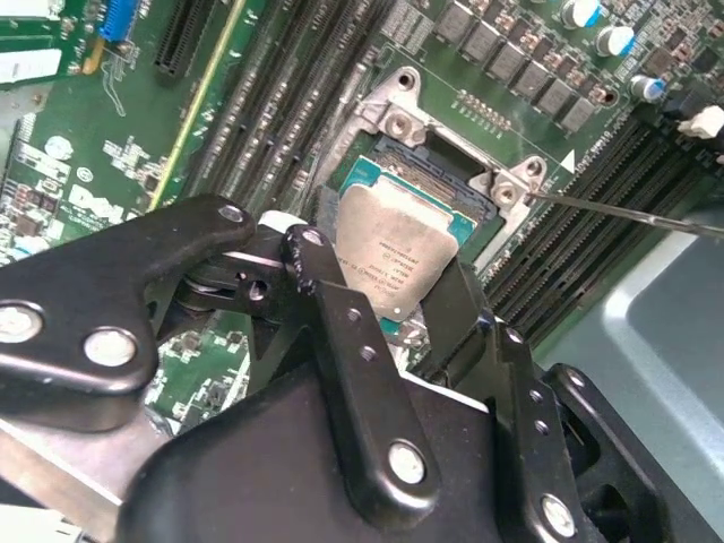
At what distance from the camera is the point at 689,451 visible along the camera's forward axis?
0.135 m

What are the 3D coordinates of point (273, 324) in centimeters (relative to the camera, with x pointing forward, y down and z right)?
(10.9, 1.3, -2.1)

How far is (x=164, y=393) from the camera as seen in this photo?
217 millimetres

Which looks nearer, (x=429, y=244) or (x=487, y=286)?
(x=429, y=244)

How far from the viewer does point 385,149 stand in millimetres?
158

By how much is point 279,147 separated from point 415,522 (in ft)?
0.430

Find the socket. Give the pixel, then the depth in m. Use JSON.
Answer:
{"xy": [428, 173], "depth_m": 0.162}

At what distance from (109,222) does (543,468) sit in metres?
0.171

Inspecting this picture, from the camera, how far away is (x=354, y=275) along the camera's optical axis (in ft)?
0.491

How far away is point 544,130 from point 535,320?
0.268 feet

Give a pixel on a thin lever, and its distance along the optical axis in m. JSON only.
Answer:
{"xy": [617, 210], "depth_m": 0.126}

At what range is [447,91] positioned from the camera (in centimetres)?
15.2

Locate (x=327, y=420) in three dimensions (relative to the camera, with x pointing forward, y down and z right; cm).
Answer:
(6.9, 2.3, -0.5)

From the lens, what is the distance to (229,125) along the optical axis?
0.501ft

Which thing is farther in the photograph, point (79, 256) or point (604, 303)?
point (604, 303)

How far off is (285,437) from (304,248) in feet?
0.169

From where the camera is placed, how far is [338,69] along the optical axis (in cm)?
14.7

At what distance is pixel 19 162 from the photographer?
163 millimetres

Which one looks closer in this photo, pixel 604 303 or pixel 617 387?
pixel 617 387
